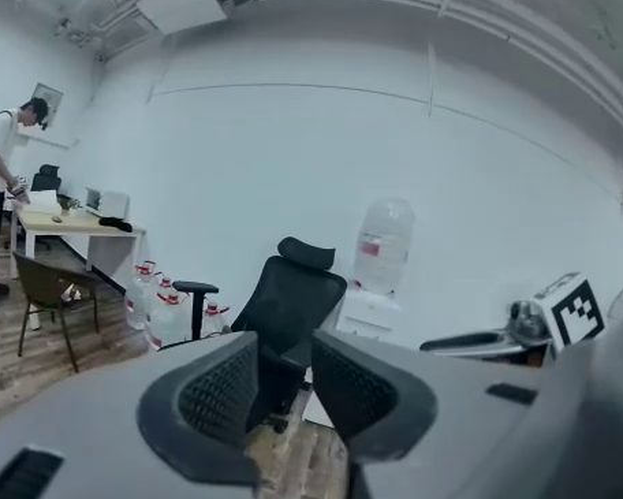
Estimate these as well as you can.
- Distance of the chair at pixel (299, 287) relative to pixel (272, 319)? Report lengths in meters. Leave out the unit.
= 0.23
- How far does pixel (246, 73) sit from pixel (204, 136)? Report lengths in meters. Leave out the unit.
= 0.66
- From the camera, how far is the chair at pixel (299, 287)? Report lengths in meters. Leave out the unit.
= 1.18
